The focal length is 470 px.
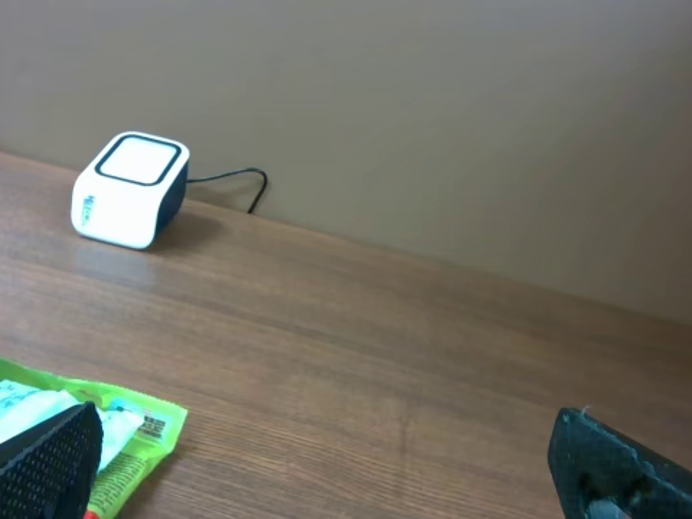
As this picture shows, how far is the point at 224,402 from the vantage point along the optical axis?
326mm

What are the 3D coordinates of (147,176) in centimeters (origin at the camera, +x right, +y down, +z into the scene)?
(-20.6, -8.6, 47.6)

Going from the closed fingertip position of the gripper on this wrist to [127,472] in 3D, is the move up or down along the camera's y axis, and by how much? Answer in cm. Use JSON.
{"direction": "down", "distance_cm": 7.8}

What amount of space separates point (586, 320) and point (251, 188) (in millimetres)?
452

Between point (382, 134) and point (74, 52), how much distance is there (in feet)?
1.285

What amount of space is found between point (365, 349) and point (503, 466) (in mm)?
143

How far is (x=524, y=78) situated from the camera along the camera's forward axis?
20.99 inches

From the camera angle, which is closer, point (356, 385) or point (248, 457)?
point (248, 457)

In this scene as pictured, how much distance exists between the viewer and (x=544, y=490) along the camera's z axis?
328 mm

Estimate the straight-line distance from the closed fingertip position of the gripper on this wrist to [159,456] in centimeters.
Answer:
20.9

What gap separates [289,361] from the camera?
1.253 feet

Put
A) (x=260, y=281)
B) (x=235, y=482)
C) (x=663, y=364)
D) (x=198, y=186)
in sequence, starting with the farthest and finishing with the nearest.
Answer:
(x=198, y=186) > (x=663, y=364) > (x=260, y=281) > (x=235, y=482)

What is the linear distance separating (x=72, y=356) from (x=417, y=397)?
0.862 feet

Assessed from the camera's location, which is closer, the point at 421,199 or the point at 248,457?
the point at 248,457

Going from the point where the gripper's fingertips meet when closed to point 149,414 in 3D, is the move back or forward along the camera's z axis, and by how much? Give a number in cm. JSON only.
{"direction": "forward", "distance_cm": 17.4}

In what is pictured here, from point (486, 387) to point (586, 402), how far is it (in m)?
0.097

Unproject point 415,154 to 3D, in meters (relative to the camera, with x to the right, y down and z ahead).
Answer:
(0.085, -0.128, 0.578)

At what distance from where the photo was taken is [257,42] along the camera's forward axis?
0.536 meters

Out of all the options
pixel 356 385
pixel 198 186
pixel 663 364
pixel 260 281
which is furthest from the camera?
pixel 198 186

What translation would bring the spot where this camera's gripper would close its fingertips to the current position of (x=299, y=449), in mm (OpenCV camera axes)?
(-27, 90, 212)

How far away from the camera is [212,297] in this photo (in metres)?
0.434

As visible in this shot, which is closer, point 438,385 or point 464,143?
point 438,385

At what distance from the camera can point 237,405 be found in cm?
32.6

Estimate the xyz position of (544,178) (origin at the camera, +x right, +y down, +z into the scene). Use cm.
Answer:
(24.1, -10.0, 57.9)

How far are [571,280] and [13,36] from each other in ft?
2.542

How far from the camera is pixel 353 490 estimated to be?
11.40 inches

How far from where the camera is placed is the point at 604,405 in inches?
17.08
